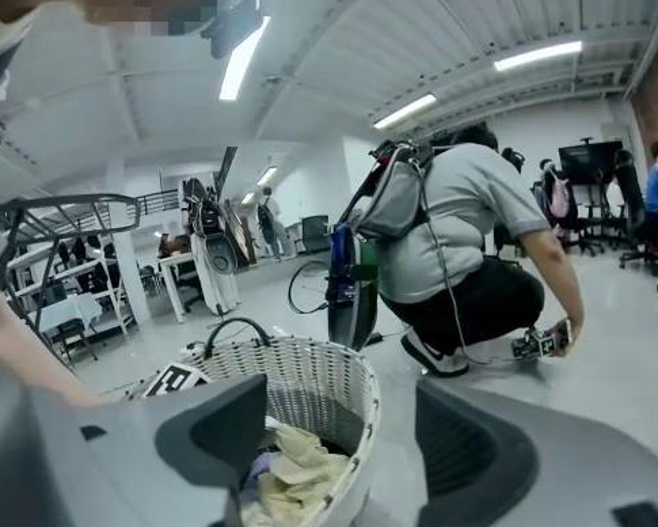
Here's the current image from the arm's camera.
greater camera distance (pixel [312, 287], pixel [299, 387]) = pixel [312, 287]
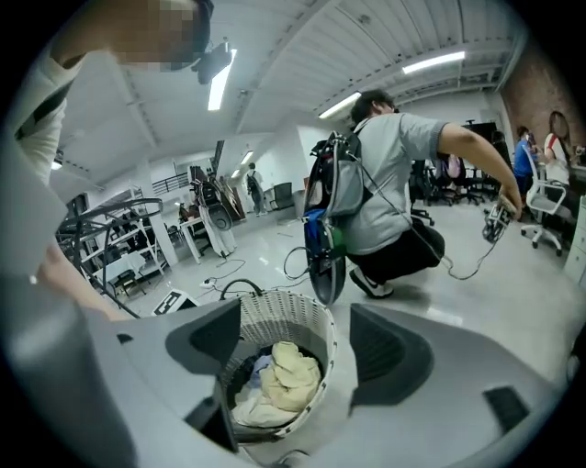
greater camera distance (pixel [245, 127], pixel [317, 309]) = pixel [245, 127]
